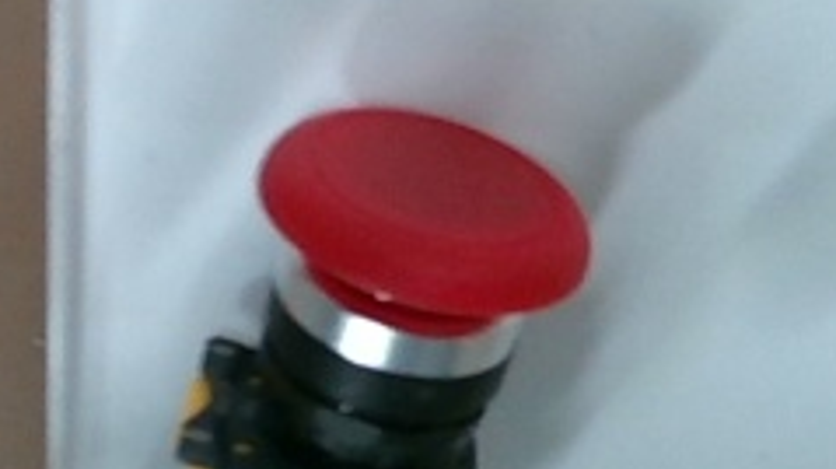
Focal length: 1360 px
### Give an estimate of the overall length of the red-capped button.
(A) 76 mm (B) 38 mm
(B) 38 mm

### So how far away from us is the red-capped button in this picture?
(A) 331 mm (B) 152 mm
(B) 152 mm

